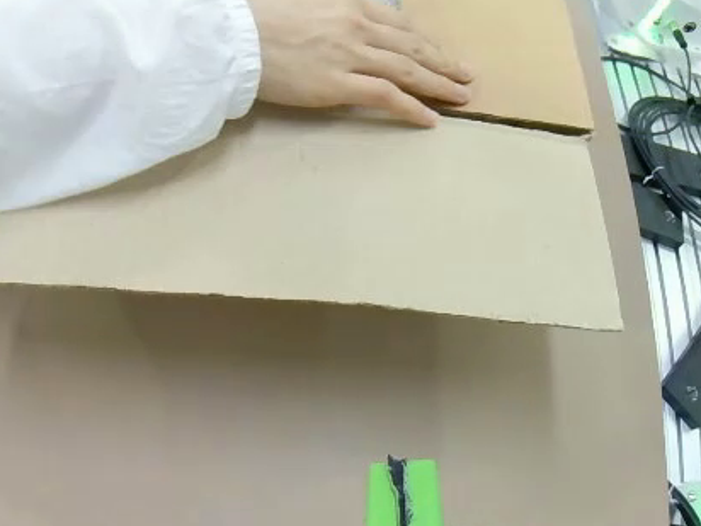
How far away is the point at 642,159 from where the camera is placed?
669mm

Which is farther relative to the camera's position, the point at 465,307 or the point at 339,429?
the point at 339,429

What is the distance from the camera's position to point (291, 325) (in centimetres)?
38.9

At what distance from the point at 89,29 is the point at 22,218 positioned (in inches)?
4.01

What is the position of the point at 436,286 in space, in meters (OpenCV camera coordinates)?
(0.042, 0.011, 0.299)

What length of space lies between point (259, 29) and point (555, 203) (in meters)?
0.187

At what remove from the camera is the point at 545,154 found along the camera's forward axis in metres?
0.355

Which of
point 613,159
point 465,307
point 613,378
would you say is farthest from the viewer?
point 613,159

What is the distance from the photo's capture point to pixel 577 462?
0.373 m

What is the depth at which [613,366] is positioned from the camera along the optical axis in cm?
40.8

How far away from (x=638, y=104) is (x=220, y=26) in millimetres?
624

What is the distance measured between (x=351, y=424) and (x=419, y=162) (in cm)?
16.1

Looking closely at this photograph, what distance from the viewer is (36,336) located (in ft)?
1.179

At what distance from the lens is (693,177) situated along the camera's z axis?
671 millimetres

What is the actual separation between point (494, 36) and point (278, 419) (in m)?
0.289

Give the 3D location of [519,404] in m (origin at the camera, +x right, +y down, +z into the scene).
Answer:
(0.112, 0.092, 0.386)

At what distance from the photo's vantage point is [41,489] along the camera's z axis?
0.317 meters

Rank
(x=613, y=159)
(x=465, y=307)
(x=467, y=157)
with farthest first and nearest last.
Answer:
(x=613, y=159) > (x=467, y=157) > (x=465, y=307)

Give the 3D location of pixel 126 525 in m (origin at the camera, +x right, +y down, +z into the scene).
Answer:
(-0.132, 0.148, 0.316)

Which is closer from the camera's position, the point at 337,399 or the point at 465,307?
the point at 465,307

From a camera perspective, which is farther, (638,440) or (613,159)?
(613,159)

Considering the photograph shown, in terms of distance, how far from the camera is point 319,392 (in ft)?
1.219

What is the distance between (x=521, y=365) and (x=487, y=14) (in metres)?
0.246
